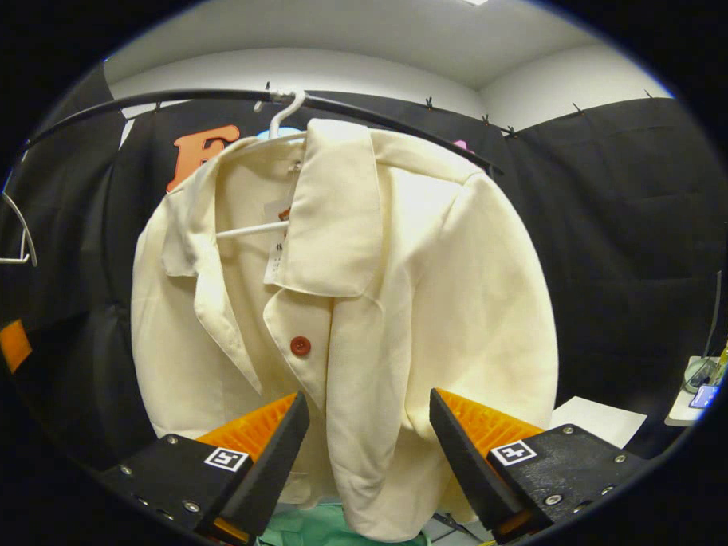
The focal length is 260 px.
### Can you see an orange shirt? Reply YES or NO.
NO

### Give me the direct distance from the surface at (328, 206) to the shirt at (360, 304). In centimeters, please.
8.0cm

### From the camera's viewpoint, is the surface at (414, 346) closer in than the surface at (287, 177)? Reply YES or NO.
YES

